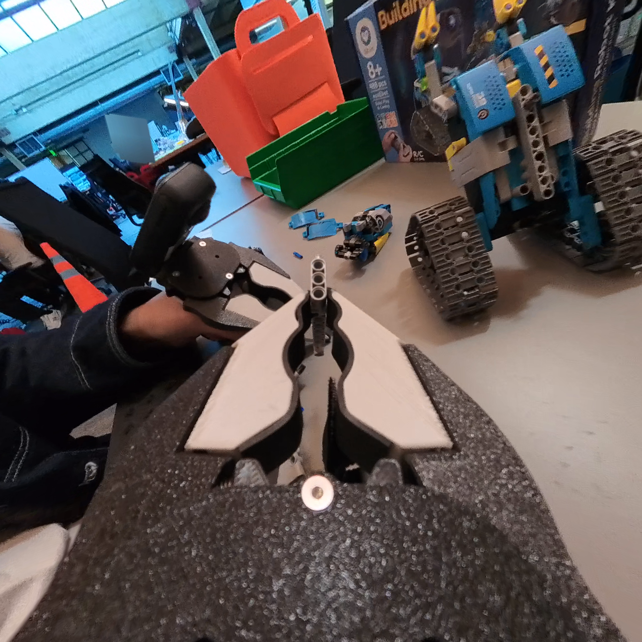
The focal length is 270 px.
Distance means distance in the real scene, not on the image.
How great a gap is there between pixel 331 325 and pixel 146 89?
6.977 m

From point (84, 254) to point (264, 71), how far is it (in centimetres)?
85.8

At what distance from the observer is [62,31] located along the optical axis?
4089mm

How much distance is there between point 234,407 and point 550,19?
0.445 metres

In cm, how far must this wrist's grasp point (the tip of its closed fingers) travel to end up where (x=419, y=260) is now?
18.8

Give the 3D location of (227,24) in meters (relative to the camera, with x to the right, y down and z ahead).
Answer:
(-1.734, -5.506, 4.998)

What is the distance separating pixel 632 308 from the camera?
0.188 meters

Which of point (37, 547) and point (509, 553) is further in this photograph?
point (37, 547)

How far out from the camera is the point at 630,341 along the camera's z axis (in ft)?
0.572

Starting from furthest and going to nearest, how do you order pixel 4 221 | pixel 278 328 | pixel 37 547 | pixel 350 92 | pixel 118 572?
pixel 4 221
pixel 350 92
pixel 37 547
pixel 278 328
pixel 118 572

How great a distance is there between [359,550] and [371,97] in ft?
2.044

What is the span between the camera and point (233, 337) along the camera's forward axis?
29.7 cm

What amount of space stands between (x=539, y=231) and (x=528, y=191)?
0.105 meters

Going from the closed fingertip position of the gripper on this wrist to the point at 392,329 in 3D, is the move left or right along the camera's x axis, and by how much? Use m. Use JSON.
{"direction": "right", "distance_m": 0.068}

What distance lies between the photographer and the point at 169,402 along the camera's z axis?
0.244ft

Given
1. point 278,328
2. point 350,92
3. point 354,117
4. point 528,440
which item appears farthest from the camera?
point 350,92

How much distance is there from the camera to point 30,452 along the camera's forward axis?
258mm

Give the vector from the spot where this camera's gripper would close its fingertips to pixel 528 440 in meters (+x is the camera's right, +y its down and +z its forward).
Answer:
(0.123, 0.086, 0.006)

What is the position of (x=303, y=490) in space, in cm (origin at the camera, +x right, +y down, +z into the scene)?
(-0.3, 3.3, 5.2)

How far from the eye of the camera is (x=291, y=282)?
0.277m

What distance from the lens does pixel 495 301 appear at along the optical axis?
0.212 m

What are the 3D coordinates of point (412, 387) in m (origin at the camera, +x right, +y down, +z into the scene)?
(0.027, 0.019, 0.079)

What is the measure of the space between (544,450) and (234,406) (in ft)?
0.581

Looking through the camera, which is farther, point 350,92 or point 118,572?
point 350,92

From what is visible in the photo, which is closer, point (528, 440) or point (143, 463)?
point (143, 463)

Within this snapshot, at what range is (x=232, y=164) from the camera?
925mm

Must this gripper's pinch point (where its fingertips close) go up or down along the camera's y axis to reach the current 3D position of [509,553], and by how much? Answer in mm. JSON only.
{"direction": "down", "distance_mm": 53}
